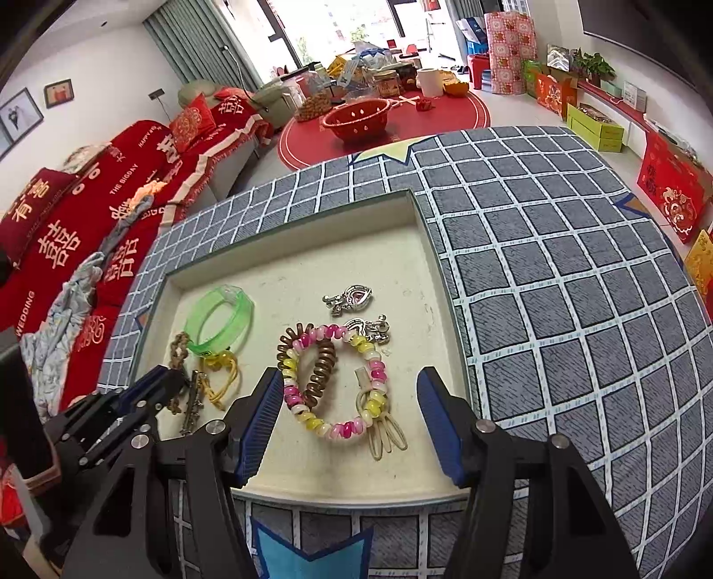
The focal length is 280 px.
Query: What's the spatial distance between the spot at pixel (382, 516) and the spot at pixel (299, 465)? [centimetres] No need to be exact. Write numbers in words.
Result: Six centimetres.
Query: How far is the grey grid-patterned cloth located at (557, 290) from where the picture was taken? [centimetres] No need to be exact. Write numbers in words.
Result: Fifteen centimetres.
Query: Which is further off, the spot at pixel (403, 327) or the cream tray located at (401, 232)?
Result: The cream tray located at (401, 232).
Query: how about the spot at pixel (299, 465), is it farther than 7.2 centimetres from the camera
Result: Yes.
